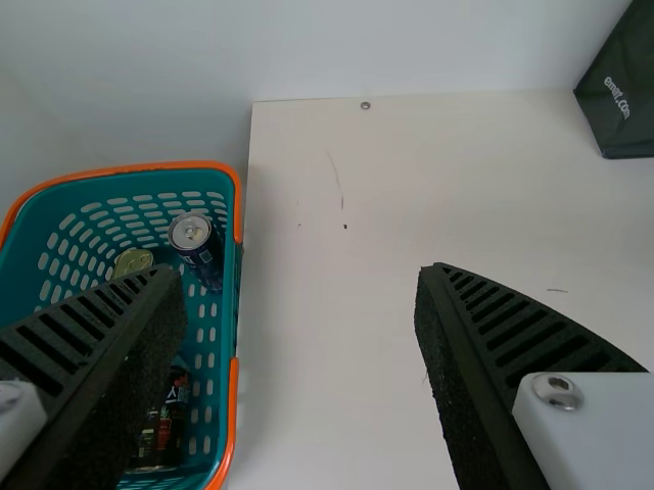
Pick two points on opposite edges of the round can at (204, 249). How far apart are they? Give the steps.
Physical size: about 5.2 cm
Edge pixels: (186, 263), (220, 238)
Size in pixels = sqrt((220 - 186)^2 + (263 - 238)^2) = 42 px
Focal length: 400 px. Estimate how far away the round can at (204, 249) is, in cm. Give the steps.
Depth = focal length * physical size / size in pixels = 400 * 5.2 / 42 = 49.5 cm
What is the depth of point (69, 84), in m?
0.56
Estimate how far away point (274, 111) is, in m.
0.59
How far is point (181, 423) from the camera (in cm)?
50.3
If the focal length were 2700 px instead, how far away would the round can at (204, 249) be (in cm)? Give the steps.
Depth = focal length * physical size / size in pixels = 2700 * 5.2 / 42 = 334.3 cm
